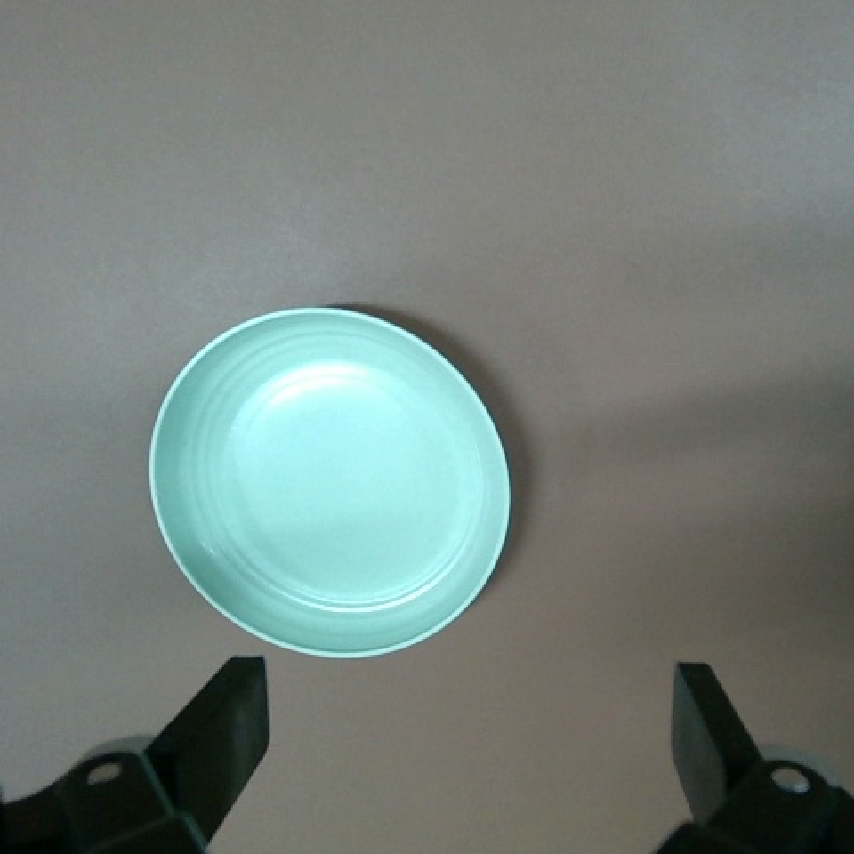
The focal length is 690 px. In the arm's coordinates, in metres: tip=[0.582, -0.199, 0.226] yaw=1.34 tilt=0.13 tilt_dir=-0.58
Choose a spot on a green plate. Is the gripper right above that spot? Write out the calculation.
Green plate: at (331, 483)
Spot straight below the gripper: (514, 458)
Gap right in the image ≈ -0.105 m
Gap up in the image ≈ -0.012 m
Image right, in the arm's axes = (cos(yaw), sin(yaw)) = (cos(1.34), sin(1.34)) = (0.229, 0.973)
Image up, in the arm's axes = (-sin(yaw), cos(yaw)) = (-0.973, 0.229)
Move = gap right · image right + gap up · image up = -0.105 · (0.229, 0.973) + (-0.012) · (-0.973, 0.229) = (-0.012, -0.105) m
Goal = tip + move = (0.582, -0.199) + (-0.012, -0.105) = (0.570, -0.304) m
Distance to move = √((-0.012)² + (-0.105)²) = 0.106 m
Lined up (within 0.02 m)? 0.106 ≥ 0.02, so no
